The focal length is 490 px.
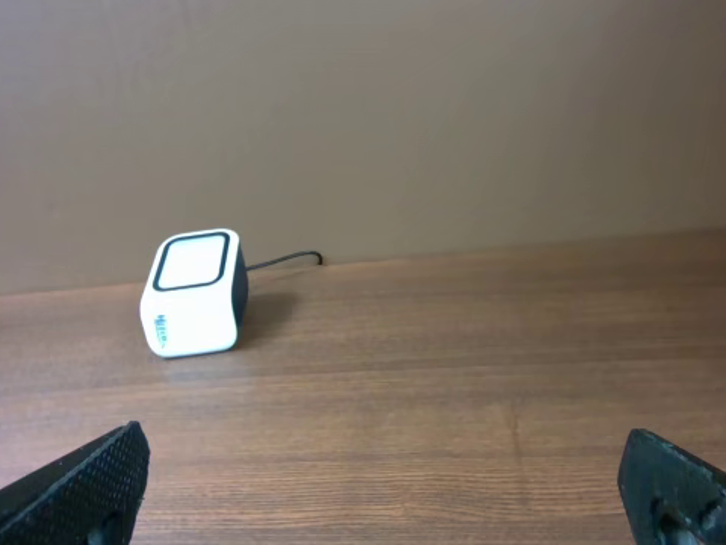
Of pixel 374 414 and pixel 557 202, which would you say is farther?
pixel 557 202

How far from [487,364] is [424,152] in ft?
0.91

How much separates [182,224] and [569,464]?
0.53 meters

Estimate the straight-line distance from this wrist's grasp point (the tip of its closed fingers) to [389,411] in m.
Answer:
0.30

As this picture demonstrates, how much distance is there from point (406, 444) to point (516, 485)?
0.08 meters

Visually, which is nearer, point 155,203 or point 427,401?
point 427,401

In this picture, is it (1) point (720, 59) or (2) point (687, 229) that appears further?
(2) point (687, 229)

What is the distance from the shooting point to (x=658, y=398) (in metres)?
0.35

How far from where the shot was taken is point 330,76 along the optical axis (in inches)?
21.72

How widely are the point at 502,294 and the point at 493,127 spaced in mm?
196

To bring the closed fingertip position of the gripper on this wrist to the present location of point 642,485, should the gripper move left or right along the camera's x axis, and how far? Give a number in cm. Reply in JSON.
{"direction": "right", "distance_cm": 4.6}

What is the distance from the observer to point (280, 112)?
1.883 ft

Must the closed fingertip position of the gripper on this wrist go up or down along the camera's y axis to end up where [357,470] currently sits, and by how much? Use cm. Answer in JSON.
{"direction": "down", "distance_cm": 10.0}

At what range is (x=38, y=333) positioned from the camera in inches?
23.09

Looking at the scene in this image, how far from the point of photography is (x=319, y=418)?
15.22 inches

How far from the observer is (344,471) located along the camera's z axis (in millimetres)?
335

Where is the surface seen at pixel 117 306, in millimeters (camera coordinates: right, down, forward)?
(-307, 43, 626)

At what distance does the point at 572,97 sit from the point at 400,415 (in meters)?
0.41

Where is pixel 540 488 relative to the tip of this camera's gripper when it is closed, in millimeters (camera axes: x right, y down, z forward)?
(107, 100, 206)

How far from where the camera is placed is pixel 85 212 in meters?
0.65

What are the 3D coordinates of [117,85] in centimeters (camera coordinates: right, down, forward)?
(-28.2, -21.5, 57.2)

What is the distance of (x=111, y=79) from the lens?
0.57 metres

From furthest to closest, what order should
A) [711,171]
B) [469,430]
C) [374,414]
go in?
[711,171] → [374,414] → [469,430]

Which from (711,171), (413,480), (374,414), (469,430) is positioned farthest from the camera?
(711,171)

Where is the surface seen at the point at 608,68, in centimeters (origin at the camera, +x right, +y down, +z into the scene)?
(27.2, -22.5, 52.7)

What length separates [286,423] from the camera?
38.8 centimetres

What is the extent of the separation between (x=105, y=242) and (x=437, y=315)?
0.46 metres
